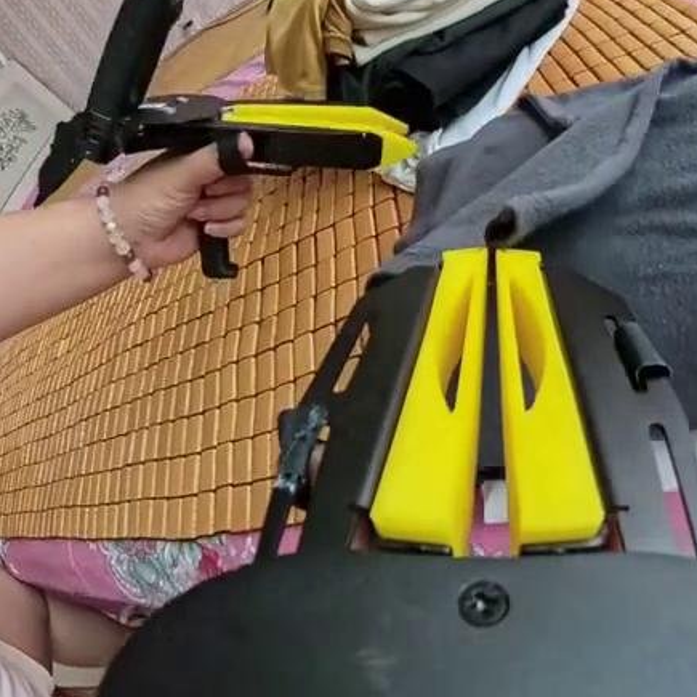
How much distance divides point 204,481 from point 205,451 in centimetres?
2.8

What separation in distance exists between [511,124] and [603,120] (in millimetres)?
70

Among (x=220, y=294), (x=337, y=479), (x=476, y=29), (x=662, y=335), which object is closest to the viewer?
(x=337, y=479)

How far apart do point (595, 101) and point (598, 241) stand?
0.339ft

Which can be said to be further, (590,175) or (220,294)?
(220,294)

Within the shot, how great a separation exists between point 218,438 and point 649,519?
0.40m

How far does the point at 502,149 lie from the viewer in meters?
0.24

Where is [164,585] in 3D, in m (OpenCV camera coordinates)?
(-0.187, 0.228, 0.404)

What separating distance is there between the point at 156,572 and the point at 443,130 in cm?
51.0

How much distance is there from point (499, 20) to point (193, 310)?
1.523 feet

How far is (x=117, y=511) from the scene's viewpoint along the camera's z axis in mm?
463

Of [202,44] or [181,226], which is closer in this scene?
[181,226]

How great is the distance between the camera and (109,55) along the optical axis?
0.20 meters

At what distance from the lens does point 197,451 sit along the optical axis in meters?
0.43

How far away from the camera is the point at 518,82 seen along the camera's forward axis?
0.38 m

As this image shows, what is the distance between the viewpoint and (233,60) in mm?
1000

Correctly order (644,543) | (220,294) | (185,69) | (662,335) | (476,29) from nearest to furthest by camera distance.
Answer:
(644,543), (662,335), (476,29), (220,294), (185,69)

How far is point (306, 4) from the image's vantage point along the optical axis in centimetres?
32.3

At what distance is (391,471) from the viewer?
0.236ft

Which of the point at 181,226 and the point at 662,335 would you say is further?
the point at 181,226

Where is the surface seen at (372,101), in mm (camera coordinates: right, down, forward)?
(12, -224, 375)

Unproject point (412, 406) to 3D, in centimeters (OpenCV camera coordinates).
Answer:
(1.1, 1.0, 8.0)

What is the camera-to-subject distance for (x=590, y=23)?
0.38m
